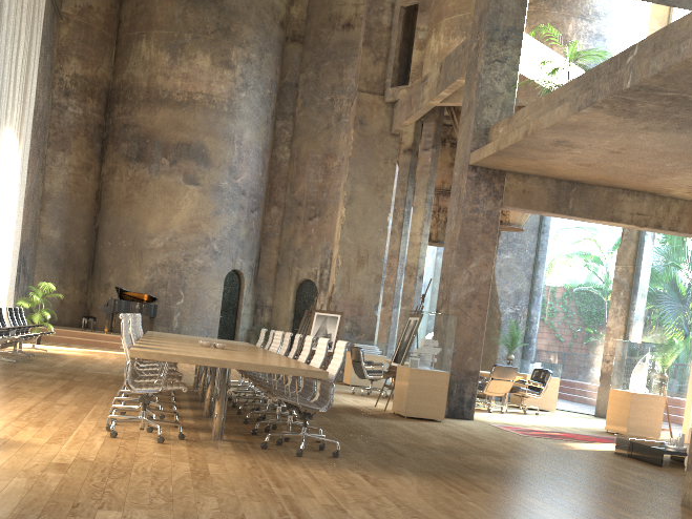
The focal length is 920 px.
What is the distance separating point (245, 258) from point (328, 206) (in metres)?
2.93

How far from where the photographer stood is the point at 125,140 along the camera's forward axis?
27.3m

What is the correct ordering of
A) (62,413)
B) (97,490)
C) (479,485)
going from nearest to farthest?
(97,490) → (479,485) → (62,413)

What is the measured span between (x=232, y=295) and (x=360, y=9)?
9193 mm

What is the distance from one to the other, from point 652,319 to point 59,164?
24008 millimetres

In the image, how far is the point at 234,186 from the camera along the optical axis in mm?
27462

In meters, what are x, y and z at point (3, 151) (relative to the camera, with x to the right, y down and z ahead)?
(-6.90, -2.14, 18.92)

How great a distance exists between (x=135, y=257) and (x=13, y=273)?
540cm

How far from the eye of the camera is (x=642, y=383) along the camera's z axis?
33.1 meters

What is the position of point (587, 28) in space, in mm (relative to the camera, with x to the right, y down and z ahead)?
(4433, -4181, 17782)

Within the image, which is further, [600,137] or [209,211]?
[209,211]

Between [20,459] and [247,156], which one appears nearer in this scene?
[20,459]

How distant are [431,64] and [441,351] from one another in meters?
36.3

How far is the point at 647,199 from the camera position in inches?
585

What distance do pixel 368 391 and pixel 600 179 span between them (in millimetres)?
5937

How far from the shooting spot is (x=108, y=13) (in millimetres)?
27965

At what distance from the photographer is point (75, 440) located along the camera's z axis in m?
7.05

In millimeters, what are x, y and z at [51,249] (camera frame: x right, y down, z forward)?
(-8379, -272, 26404)

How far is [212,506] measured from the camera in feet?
16.9

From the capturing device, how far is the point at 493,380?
16.4m

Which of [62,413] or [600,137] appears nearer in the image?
[62,413]

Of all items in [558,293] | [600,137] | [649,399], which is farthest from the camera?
[558,293]

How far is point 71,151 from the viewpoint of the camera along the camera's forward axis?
26.9 metres
